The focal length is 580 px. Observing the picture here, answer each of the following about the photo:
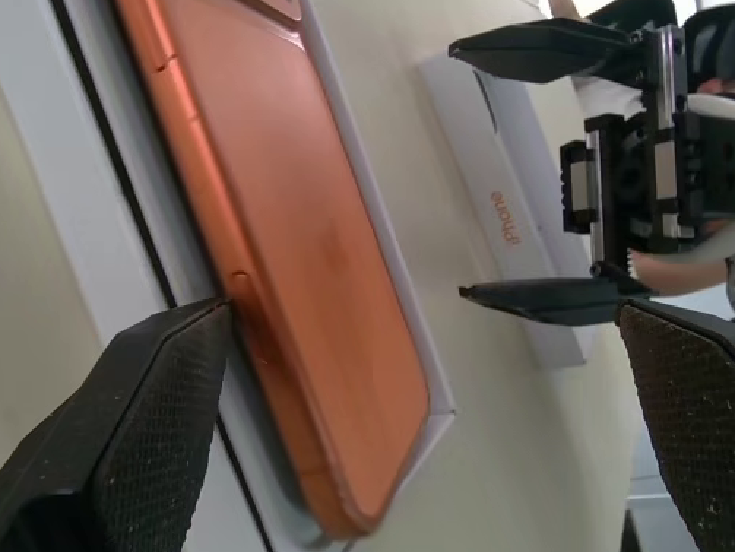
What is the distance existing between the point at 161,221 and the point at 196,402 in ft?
0.147

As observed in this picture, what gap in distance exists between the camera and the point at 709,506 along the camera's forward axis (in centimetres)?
7.4

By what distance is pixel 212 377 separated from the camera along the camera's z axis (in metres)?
0.095

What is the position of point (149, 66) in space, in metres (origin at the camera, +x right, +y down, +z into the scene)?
(-0.041, -0.040, 0.108)

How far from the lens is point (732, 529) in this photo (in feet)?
0.226

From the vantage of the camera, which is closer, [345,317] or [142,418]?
[142,418]

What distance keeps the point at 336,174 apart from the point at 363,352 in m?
0.054

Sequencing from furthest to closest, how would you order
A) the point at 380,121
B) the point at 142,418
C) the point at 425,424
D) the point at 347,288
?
the point at 380,121 > the point at 425,424 > the point at 347,288 > the point at 142,418

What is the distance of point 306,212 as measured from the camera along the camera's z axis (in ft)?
0.444

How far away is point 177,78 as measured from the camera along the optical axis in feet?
0.351

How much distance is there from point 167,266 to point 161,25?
0.149ft

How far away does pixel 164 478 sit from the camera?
0.234 ft

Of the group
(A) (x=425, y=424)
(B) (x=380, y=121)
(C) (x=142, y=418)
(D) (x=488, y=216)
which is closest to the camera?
(C) (x=142, y=418)

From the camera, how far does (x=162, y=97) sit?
0.355 feet

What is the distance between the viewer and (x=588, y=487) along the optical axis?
34.4cm

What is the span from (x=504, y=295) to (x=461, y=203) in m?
0.129

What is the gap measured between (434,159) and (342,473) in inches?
7.86

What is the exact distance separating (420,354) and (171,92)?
0.374 ft

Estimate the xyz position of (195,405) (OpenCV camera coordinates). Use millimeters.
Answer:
(-25, 19, 85)

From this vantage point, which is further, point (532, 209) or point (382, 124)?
point (532, 209)

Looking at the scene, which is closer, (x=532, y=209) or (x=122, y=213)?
(x=122, y=213)

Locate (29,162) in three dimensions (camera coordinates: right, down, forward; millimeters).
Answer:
(-64, -22, 109)

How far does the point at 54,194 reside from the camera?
110mm
